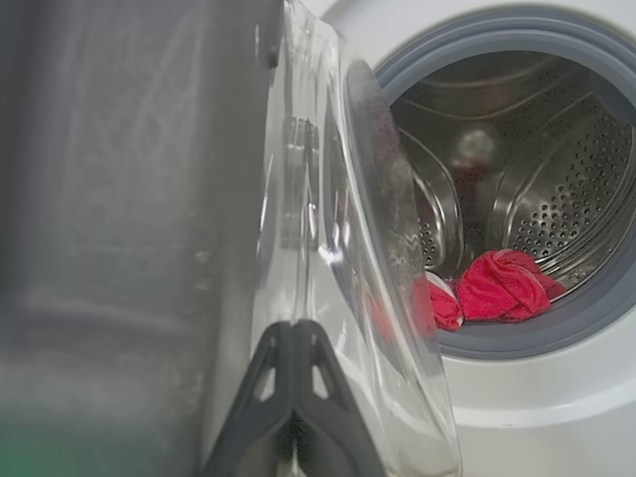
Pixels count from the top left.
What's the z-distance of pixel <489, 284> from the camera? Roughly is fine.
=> 57 cm
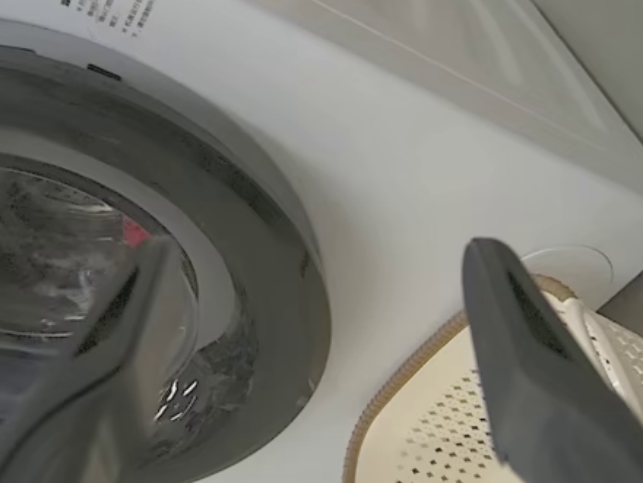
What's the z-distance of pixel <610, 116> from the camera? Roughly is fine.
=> 66 cm
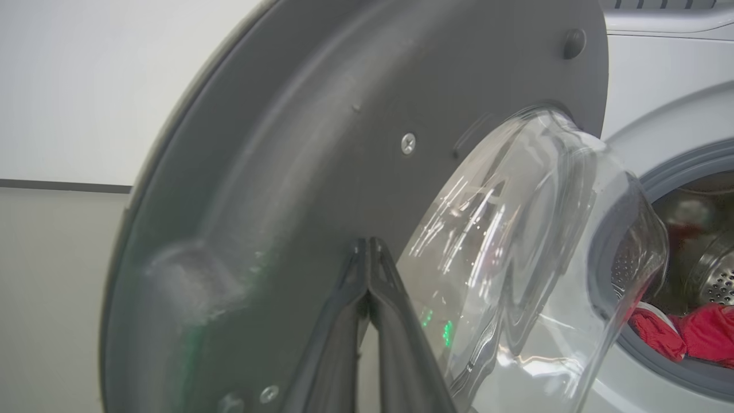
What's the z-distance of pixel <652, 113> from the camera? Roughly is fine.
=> 32 cm
